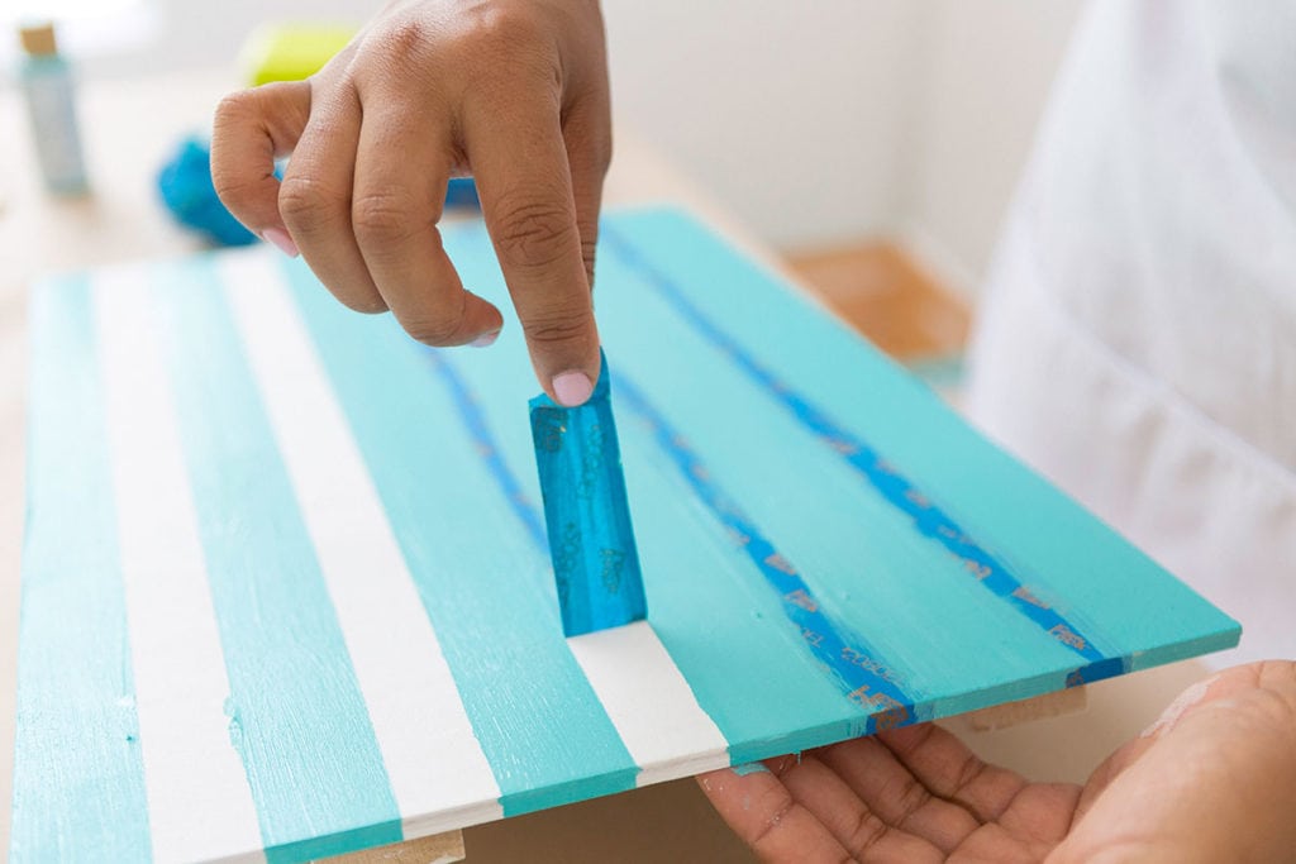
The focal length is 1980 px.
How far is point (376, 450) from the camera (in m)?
0.94
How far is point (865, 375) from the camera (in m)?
1.01
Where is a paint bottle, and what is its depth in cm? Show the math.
Pixel: (52, 110)
Edges: (36, 25), (68, 195)
Size in pixels = √((68 − 36)² + (195 − 25)²) = 173 px
Real size ≈ 11.0 cm
Depth = focal length × real size ÷ size in pixels = 1980 × 11.0 ÷ 173 = 125.9 cm
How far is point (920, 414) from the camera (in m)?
0.97
